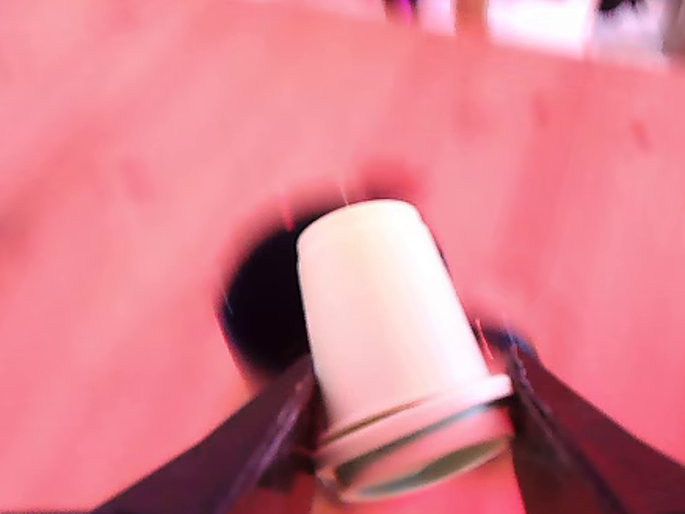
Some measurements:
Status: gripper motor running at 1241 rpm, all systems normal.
Operator: Let me know the depth of the point at (201, 99). (Unit: centimeters) No need to be exact. Just the number.
Robot: 49
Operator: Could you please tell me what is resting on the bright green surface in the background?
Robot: The surface is actually pinkish red rather than green, and a dark, blurry object appears on it.
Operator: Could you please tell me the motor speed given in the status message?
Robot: The status message gives the gripper motor speed as 1241 rpm.
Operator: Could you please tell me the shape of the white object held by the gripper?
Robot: Tapered, like a cup
Operator: Could you estimate how far the point at (118, 287) is from the camera? (Unit: centimeters) No need to be exact. Just the number.
Robot: 39
Operator: Tell me whether the point at (326, 511) is closer to the camera than the spot near (394, 340). Write 1 for yes and 0 for no.
Robot: 0
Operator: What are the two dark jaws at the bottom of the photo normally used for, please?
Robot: Gripping and holding objects
